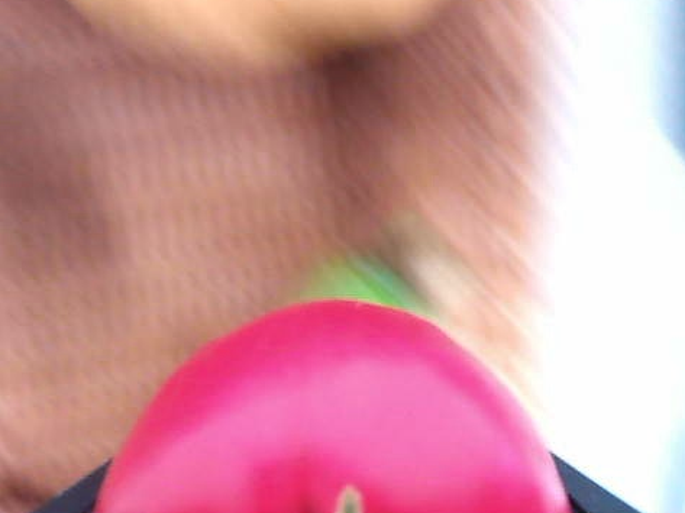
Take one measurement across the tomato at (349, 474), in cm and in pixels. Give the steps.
Real size ~ 5.9 cm
Opposite edges: (107, 474), (558, 474)
Size in the image = 558 - 107 = 451 px
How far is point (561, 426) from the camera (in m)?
0.24
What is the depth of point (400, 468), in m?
0.08
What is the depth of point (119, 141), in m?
0.19
